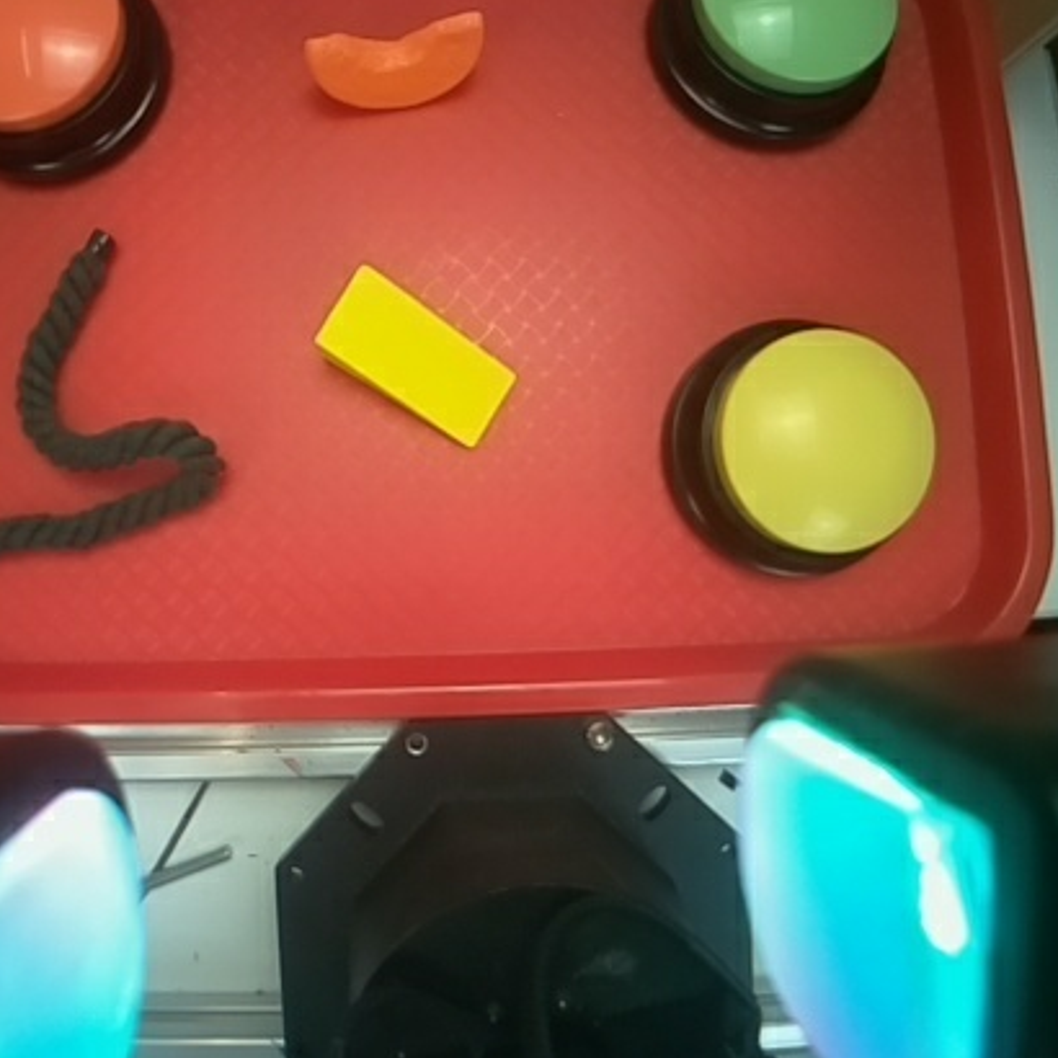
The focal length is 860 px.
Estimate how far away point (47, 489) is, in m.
0.29
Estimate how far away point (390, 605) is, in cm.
28.8
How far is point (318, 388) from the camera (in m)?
0.29
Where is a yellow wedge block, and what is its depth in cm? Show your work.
Location: (414, 354)
Edges: (336, 305), (500, 409)
Size in the image = sqrt((500 - 336)^2 + (409 - 305)^2) = 194 px
Physical size ≈ 6.3 cm
Distance from the camera = focal length * physical size / size in the image = 860 * 6.3 / 194 = 27.9 cm
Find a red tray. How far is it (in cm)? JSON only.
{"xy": [437, 599], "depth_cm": 28.8}
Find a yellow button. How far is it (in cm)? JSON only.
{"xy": [816, 442], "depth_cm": 25.7}
